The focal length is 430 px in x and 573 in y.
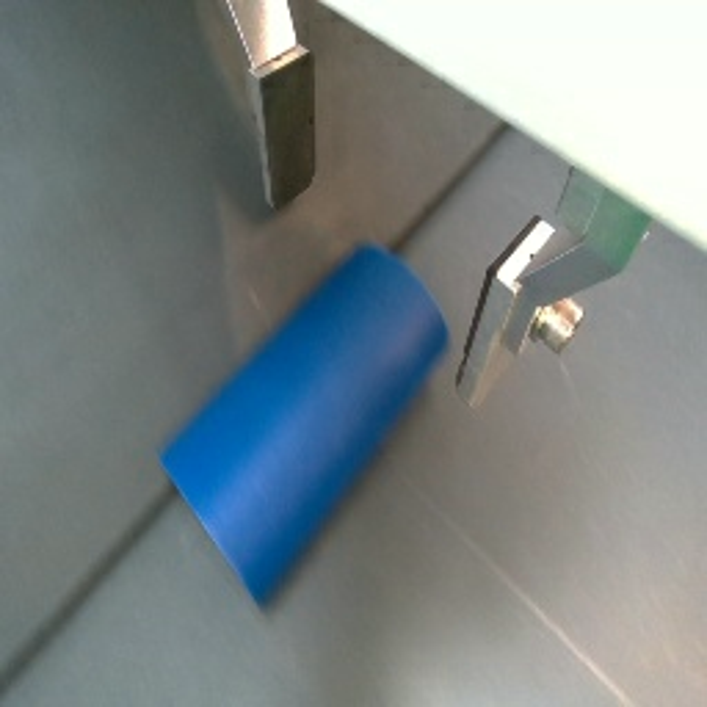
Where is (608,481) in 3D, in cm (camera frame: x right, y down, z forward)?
(10.1, 3.6, 16.5)

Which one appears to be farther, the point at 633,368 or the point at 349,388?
the point at 633,368

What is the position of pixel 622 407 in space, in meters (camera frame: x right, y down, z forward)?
(0.116, 0.016, 0.179)

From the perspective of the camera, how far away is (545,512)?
160 mm

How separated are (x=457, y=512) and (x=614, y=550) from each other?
5.6 centimetres

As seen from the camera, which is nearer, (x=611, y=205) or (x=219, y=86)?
(x=611, y=205)

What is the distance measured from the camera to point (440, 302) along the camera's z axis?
20.4 centimetres

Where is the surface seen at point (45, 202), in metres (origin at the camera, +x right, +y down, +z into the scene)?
(-0.094, -0.036, 0.134)

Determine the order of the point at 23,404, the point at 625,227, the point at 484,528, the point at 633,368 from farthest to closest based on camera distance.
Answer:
the point at 633,368
the point at 484,528
the point at 23,404
the point at 625,227

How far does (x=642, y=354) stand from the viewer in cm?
19.1

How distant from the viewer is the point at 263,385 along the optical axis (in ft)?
0.47

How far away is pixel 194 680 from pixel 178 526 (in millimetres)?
40

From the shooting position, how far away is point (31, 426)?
0.441 feet

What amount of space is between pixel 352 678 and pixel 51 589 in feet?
0.33

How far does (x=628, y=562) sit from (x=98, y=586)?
0.612 feet

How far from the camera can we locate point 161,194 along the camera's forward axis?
15.3 centimetres

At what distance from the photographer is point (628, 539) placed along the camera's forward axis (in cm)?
15.5

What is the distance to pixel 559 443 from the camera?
172mm

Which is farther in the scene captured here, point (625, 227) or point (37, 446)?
point (37, 446)

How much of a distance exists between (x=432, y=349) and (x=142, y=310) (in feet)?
0.34

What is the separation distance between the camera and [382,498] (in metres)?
0.16

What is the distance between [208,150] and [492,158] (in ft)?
0.55

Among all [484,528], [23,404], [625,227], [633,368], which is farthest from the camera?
[633,368]
